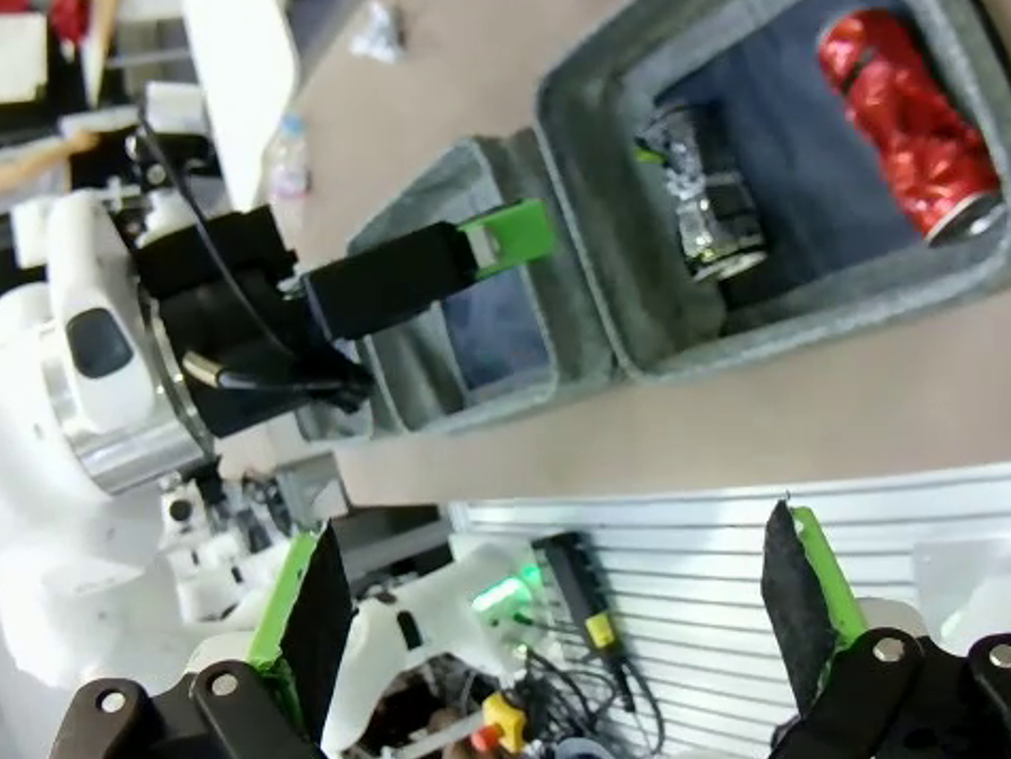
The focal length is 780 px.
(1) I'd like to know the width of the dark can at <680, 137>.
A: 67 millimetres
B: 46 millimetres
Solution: B: 46 millimetres
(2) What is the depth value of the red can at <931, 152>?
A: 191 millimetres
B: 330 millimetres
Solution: B: 330 millimetres
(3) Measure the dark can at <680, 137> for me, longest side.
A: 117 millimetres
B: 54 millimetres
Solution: A: 117 millimetres
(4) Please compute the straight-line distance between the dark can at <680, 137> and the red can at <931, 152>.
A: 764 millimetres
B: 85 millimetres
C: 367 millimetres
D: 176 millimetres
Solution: D: 176 millimetres
